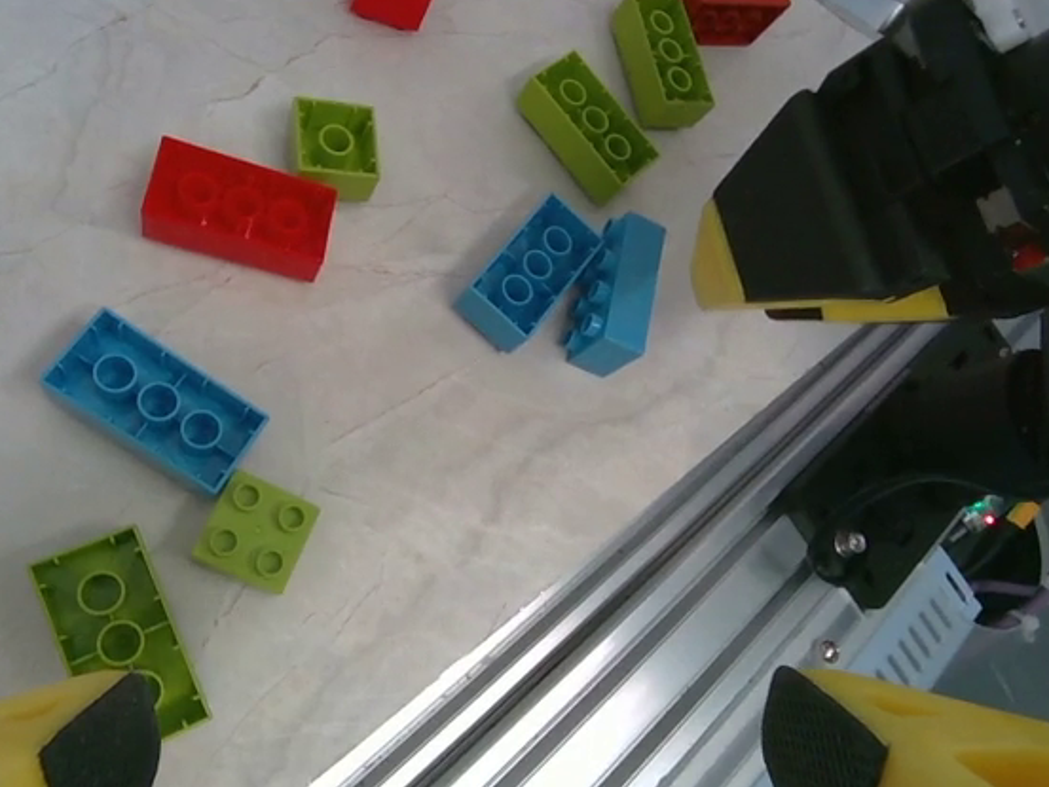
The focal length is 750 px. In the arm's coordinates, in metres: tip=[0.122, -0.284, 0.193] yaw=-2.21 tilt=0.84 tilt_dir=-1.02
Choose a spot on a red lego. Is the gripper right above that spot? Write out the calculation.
Red lego: at (213, 203)
Going straight down, the gripper lands at: (256, 682)
Offset right in the image ≈ -0.030 m
Offset up in the image ≈ 0.161 m
Image right, in the arm's axes = (cos(yaw), sin(yaw)) = (cos(-2.21), sin(-2.21)) = (-0.597, -0.803)
Image up, in the arm's axes = (-sin(yaw), cos(yaw)) = (0.803, -0.597)
Move = offset right × image right + offset up × image up = -0.030 × (-0.597, -0.803) + 0.161 × (0.803, -0.597) = (0.147, -0.072) m
Goal = tip + move = (0.122, -0.284) + (0.147, -0.072) = (0.269, -0.356) m
Distance to move = √(0.147² + (-0.072)²) = 0.164 m
Lined up (within 0.02 m)? 0.164 ≥ 0.02, so no
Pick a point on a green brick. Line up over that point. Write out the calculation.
Green brick: at (99, 592)
Going straight down, the gripper lands at: (256, 682)
Offset right in the image ≈ -0.050 m
Offset up in the image ≈ 0.026 m
Image right, in the arm's axes = (cos(yaw), sin(yaw)) = (cos(-2.21), sin(-2.21)) = (-0.597, -0.803)
Image up, in the arm's axes = (-sin(yaw), cos(yaw)) = (0.803, -0.597)
Move = offset right × image right + offset up × image up = -0.050 × (-0.597, -0.803) + 0.026 × (0.803, -0.597) = (0.051, 0.025) m
Goal = tip + move = (0.122, -0.284) + (0.051, 0.025) = (0.173, -0.259) m
Distance to move = √(0.051² + 0.025²) = 0.057 m
Lined up before the move (within 0.02 m)? 0.057 ≥ 0.02, so no
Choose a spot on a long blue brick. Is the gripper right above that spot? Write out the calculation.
Long blue brick: at (116, 378)
Going straight down, the gripper lands at: (256, 682)
Offset right in the image ≈ -0.053 m
Offset up in the image ≈ 0.094 m
Image right, in the arm's axes = (cos(yaw), sin(yaw)) = (cos(-2.21), sin(-2.21)) = (-0.597, -0.803)
Image up, in the arm's axes = (-sin(yaw), cos(yaw)) = (0.803, -0.597)
Move = offset right × image right + offset up × image up = -0.053 × (-0.597, -0.803) + 0.094 × (0.803, -0.597) = (0.107, -0.014) m
Goal = tip + move = (0.122, -0.284) + (0.107, -0.014) = (0.229, -0.298) m
Distance to move = √(0.107² + (-0.014)²) = 0.108 m
Lined up (within 0.02 m)? 0.108 ≥ 0.02, so no
